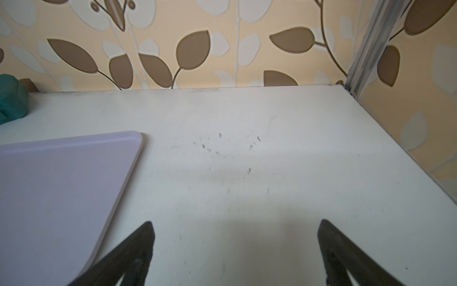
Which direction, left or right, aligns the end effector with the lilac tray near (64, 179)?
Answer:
Left for the lilac tray near (64, 179).
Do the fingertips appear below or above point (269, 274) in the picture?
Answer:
The fingertips appear above point (269, 274) in the picture.
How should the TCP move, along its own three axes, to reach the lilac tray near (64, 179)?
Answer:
It's 255 mm to the left, 69 mm down and 126 mm forward.
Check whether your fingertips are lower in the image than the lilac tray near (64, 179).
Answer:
Yes.
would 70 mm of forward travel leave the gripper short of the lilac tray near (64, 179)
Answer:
Yes.
